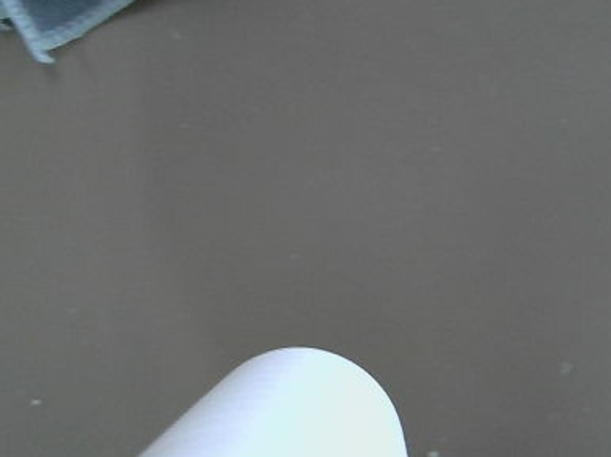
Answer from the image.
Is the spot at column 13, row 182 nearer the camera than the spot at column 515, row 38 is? no
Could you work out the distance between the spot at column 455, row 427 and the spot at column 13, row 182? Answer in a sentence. My estimate is 0.190 m.
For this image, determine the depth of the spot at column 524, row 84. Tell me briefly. About 0.238 m from the camera.
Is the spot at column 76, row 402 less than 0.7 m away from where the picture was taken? yes
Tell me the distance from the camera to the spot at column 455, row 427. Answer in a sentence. The depth is 0.254 m.
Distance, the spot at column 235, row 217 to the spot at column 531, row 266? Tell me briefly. Roughly 0.106 m.
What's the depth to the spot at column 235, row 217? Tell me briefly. Maybe 0.269 m.
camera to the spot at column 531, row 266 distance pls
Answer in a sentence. That's 0.242 m.
